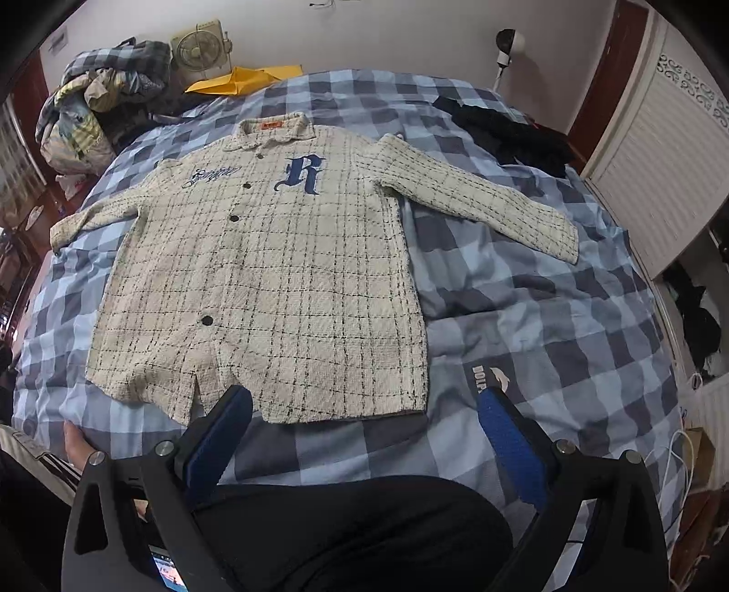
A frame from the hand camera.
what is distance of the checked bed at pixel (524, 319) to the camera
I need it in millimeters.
332 mm
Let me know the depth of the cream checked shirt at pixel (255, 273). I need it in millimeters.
344 mm
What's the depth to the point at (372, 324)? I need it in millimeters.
311 mm
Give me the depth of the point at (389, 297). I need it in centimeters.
33.4 cm
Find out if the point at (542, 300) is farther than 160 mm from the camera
yes
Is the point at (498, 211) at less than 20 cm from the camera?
no
